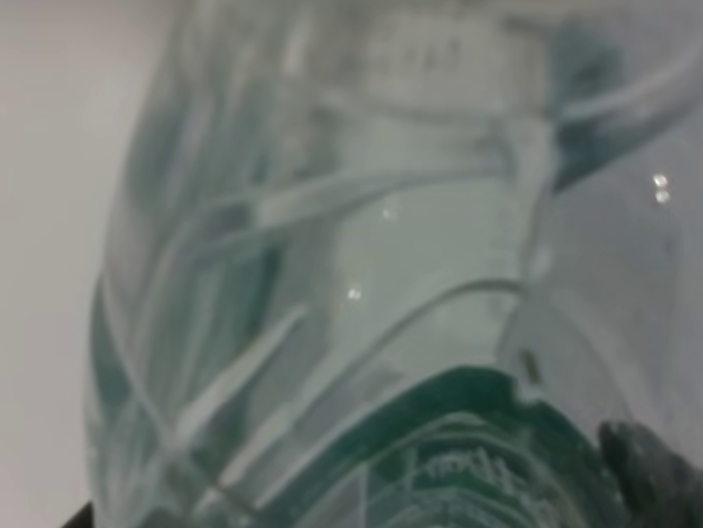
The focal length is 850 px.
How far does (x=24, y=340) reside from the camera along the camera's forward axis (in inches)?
10.08

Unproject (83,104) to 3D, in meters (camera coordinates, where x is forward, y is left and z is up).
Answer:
(0.231, 0.070, 0.042)

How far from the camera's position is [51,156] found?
0.231 metres

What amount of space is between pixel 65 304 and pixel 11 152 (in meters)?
0.057

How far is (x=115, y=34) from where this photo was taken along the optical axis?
228 mm

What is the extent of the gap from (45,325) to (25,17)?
9.3 cm

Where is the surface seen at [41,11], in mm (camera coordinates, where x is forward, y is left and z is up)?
(209, 73, 59)

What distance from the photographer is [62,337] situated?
10.50 inches

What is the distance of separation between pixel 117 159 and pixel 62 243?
29 mm

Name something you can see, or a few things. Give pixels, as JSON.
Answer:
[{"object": "bottle", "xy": [427, 289]}]

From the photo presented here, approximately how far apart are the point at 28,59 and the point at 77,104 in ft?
0.065

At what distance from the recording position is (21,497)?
0.291 m

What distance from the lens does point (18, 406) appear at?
0.268 m

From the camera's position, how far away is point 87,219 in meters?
0.252

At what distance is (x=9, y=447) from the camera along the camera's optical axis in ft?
0.899
